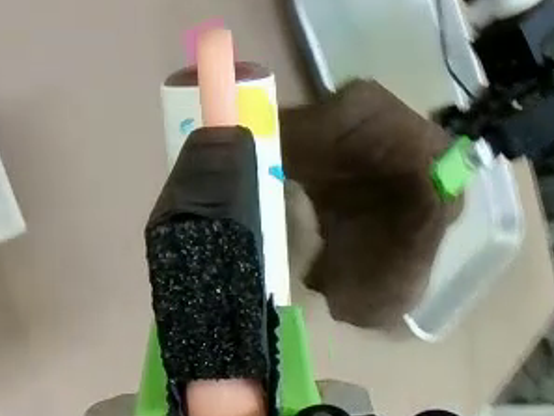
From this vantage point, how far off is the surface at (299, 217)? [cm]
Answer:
52.8
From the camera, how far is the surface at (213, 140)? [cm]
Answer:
14.3
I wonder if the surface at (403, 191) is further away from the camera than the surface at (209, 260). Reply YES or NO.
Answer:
YES.
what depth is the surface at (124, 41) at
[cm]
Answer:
43.3
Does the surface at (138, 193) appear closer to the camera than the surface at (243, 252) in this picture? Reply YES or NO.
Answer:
NO.
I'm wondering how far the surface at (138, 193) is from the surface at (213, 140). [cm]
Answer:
29.2
